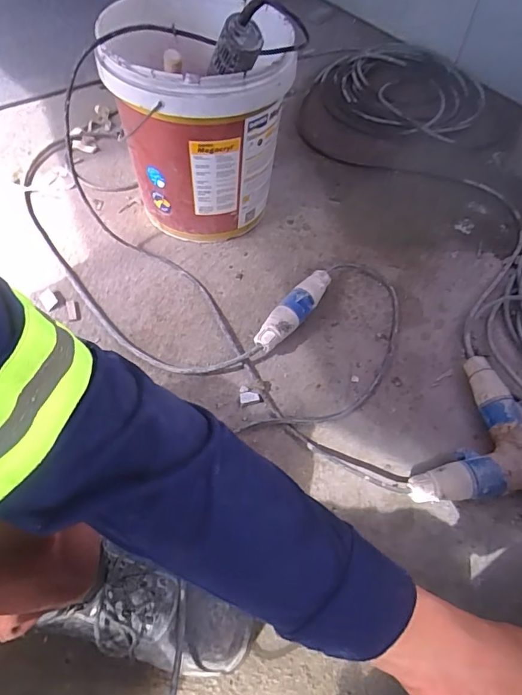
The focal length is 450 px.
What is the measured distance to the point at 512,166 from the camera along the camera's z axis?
3.597 ft

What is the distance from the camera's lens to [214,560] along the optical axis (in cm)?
26.8

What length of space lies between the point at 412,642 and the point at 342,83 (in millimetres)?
1301

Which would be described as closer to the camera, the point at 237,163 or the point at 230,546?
the point at 230,546

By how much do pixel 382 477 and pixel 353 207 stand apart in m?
0.589

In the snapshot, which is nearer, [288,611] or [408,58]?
[288,611]

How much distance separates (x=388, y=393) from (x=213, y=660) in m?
0.435

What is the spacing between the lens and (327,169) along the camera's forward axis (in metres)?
1.036

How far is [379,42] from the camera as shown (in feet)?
4.578

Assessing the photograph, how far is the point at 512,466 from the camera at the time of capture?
612mm

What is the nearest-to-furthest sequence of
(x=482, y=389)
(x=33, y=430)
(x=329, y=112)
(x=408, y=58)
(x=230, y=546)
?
1. (x=33, y=430)
2. (x=230, y=546)
3. (x=482, y=389)
4. (x=329, y=112)
5. (x=408, y=58)

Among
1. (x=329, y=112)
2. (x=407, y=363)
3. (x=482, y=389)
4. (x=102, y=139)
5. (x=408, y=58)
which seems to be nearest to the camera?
(x=482, y=389)

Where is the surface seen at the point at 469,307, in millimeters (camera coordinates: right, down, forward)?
(380, -74, 827)

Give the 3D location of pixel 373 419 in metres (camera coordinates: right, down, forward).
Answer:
(0.171, 0.110, 0.692)

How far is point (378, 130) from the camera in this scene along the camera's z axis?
3.657 feet

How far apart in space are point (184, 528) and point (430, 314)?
26.57 inches

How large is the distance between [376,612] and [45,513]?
197 millimetres

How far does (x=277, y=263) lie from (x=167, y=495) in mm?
666

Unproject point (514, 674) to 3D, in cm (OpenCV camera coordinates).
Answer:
(14.6, 18.9, 26.2)

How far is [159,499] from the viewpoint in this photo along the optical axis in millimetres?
252

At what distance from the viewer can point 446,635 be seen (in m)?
0.274

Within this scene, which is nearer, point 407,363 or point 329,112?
point 407,363

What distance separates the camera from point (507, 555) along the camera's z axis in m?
0.593
